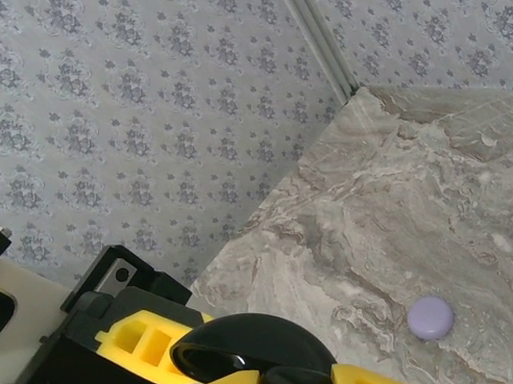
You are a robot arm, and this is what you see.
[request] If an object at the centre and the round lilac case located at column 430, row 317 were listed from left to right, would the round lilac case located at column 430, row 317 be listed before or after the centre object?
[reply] after
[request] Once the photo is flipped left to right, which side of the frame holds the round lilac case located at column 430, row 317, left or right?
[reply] left
